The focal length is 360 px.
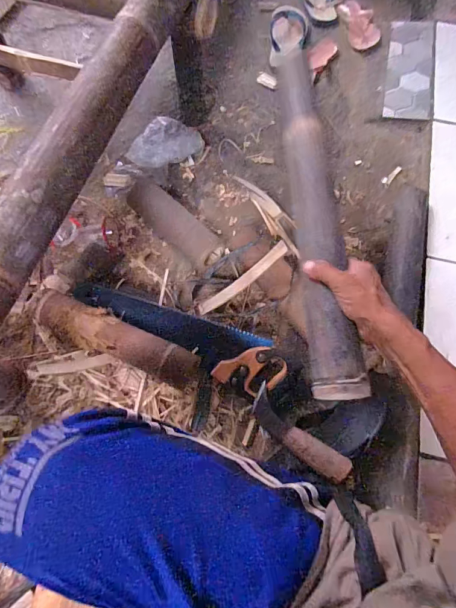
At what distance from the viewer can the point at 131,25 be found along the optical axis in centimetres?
55.0

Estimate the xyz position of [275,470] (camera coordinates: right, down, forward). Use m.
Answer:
(0.087, 0.300, 0.651)

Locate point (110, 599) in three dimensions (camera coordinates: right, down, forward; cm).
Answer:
(-10.1, 25.2, 30.8)

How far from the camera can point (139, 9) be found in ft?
1.822

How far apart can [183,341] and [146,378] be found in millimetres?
100

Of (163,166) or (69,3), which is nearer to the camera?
(163,166)

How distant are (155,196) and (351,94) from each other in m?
0.623

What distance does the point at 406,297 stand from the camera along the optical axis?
2.407 feet

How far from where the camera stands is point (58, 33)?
1096 millimetres

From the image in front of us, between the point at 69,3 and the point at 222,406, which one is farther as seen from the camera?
the point at 69,3

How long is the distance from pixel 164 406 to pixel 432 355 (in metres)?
0.467

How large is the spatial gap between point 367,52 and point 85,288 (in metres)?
0.983

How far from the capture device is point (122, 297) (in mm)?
718

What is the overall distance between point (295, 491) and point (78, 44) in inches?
54.47

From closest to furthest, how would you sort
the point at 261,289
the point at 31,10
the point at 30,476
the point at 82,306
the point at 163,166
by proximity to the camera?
the point at 30,476 < the point at 82,306 < the point at 261,289 < the point at 163,166 < the point at 31,10

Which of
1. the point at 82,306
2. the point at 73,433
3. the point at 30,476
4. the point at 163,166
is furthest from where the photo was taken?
the point at 163,166

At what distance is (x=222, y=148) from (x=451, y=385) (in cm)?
77.2

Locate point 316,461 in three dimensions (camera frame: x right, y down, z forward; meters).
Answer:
(0.150, 0.264, 0.606)

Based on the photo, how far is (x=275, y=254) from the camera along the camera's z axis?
68.0cm

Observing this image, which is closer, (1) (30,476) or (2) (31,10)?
(1) (30,476)

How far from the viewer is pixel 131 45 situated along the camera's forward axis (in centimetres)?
55.8

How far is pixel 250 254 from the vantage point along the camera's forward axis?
2.476ft

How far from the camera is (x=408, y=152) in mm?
906
